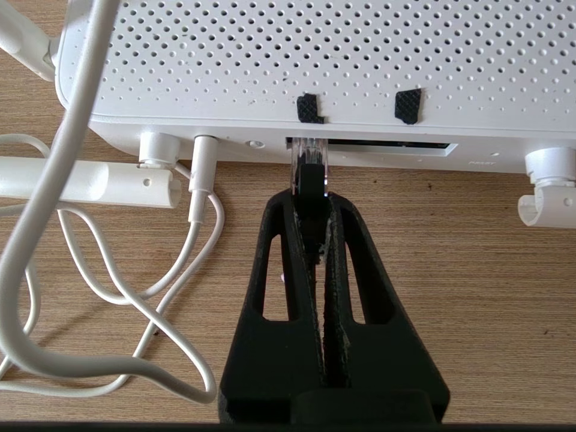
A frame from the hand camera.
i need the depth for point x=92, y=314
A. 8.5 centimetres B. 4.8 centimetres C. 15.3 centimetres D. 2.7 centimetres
C. 15.3 centimetres
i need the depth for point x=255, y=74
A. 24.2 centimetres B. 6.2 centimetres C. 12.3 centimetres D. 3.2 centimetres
C. 12.3 centimetres
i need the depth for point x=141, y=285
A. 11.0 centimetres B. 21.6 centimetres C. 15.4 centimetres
C. 15.4 centimetres
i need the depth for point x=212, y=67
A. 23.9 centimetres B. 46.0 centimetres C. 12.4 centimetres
C. 12.4 centimetres
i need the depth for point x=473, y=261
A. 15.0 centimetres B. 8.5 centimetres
A. 15.0 centimetres
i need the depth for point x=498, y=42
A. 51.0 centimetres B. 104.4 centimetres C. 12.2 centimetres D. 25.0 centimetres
C. 12.2 centimetres
